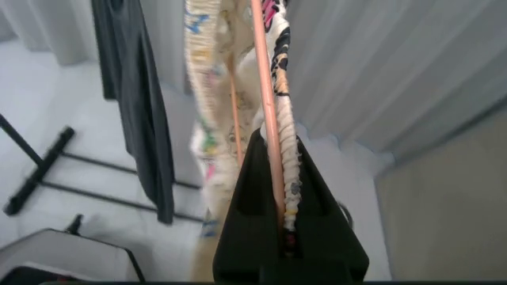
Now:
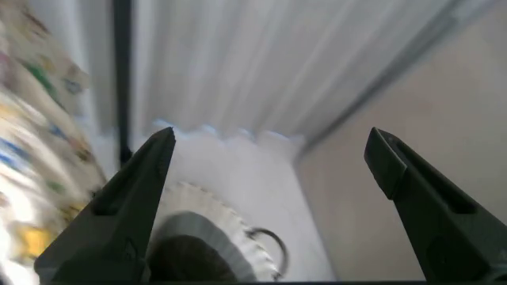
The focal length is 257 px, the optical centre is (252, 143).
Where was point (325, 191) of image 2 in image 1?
[404, 212]
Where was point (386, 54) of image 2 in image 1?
out of view
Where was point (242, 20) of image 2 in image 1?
[354, 27]
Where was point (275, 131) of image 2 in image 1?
[363, 143]
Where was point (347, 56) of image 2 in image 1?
[457, 75]
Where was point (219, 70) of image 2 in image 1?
[323, 71]
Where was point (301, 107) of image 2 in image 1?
[395, 122]
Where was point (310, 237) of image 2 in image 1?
[378, 253]
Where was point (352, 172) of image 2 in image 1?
[440, 197]
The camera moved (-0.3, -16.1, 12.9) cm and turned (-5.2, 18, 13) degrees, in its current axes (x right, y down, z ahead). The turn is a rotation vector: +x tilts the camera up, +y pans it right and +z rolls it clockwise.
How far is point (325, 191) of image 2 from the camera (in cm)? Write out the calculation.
Match in image 1: (404, 212)
Lens distortion: small
With the camera's turn undone = (404, 212) rotated by (5.2, -18, -13) degrees = (316, 158)
Parallax in y = 158 − 191 = -33 px
Pixels from centre = 158 − 143 = 15 px
Depth = (focal length × move down − pixels from centre × move ahead) / parallax = (257 × (-16.1) − 15 × 12.9) / (-33) = (-4137.7 − 193.5) / (-33) = -4331.2 / (-33) = 131.2 cm
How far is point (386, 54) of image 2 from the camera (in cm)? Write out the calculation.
Match in image 1: out of view, so can't triangulate
Estimated depth ≈ 112.6 cm
